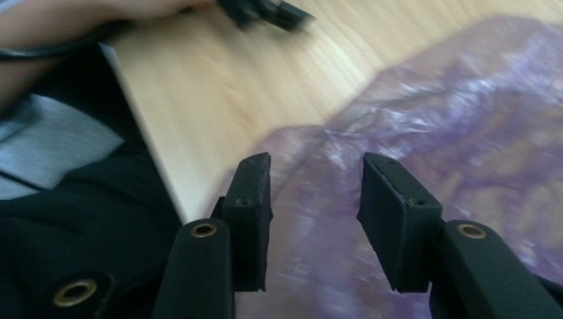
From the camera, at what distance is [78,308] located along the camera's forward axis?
0.186ft

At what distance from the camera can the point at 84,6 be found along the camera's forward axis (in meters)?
0.29

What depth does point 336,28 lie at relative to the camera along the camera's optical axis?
0.30 metres

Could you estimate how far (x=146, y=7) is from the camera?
0.29m

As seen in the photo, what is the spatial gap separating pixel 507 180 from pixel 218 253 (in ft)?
0.85

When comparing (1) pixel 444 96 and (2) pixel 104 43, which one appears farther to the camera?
(2) pixel 104 43

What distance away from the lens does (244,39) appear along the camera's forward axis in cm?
32.1

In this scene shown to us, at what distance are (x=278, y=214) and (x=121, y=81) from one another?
0.752 feet

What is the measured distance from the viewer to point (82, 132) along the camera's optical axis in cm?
120.4

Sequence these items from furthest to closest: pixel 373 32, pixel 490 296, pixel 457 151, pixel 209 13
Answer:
1. pixel 209 13
2. pixel 373 32
3. pixel 457 151
4. pixel 490 296

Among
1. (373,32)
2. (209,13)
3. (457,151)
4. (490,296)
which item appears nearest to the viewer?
(490,296)

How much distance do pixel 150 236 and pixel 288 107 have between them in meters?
0.17

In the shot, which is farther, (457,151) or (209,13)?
(209,13)

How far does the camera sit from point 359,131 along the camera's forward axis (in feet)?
0.89

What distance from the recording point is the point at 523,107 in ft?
0.82

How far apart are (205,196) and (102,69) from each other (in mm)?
231

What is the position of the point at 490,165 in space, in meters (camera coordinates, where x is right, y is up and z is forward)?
(0.168, -0.005, 0.246)

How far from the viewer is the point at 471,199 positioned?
242 mm

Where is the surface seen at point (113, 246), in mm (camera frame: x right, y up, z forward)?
(-150, -78, 281)

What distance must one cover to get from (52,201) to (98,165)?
62 mm

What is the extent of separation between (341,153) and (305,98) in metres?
0.06

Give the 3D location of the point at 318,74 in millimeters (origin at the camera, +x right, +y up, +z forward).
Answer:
(36, 81, 295)

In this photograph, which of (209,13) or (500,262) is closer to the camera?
(500,262)
